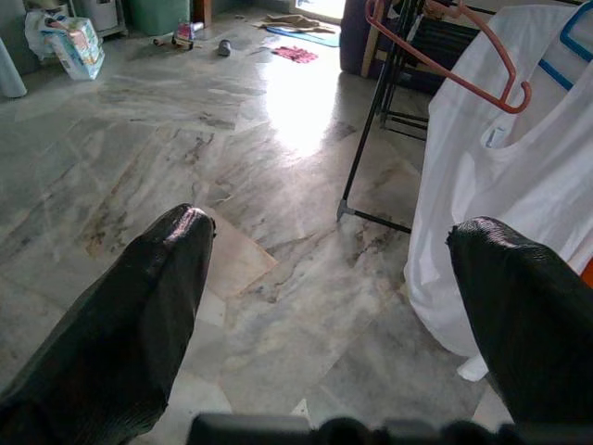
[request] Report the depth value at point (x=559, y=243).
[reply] About 52.5 cm
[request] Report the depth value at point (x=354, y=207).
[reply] About 119.5 cm
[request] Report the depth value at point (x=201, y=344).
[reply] About 80.7 cm
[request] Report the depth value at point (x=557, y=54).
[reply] About 52.1 cm
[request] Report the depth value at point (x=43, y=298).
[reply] About 84.3 cm
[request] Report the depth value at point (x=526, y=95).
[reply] About 51.3 cm
